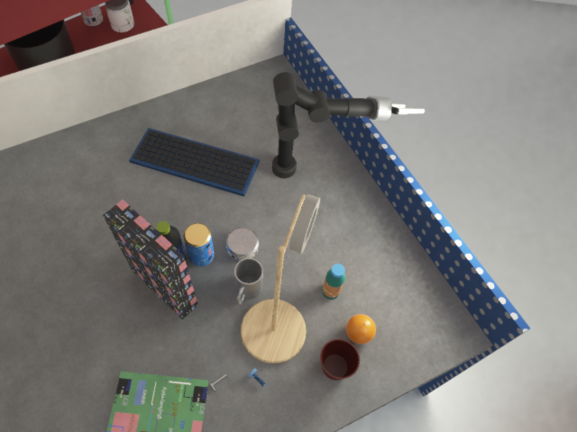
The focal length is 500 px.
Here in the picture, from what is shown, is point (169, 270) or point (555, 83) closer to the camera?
point (169, 270)

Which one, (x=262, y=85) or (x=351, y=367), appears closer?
(x=351, y=367)

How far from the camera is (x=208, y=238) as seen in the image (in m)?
1.204

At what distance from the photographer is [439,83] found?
2508mm

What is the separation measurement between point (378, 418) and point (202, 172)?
101.8 centimetres

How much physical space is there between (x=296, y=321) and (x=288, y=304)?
47 mm

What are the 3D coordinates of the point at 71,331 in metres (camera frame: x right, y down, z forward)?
(-0.527, 0.282, 1.190)

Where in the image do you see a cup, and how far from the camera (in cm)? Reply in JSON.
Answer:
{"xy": [339, 359], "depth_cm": 119.4}

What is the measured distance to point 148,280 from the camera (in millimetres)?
1184

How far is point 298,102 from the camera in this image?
3.898 feet

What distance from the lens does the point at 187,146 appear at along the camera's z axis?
1466 mm

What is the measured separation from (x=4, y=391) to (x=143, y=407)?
1.077 ft

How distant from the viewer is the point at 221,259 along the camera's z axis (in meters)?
1.309

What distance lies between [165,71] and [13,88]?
428 mm

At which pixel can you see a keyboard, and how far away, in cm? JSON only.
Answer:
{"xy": [195, 161], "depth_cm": 144.0}

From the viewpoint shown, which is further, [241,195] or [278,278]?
[241,195]

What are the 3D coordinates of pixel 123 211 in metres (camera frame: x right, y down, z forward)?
(-0.344, -0.010, 1.031)

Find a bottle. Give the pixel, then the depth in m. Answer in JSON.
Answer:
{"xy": [334, 282], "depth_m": 1.185}

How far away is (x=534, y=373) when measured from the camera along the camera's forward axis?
1.823 metres

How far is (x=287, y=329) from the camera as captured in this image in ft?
3.976

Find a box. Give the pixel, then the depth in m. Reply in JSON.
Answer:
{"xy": [152, 258], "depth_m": 0.981}
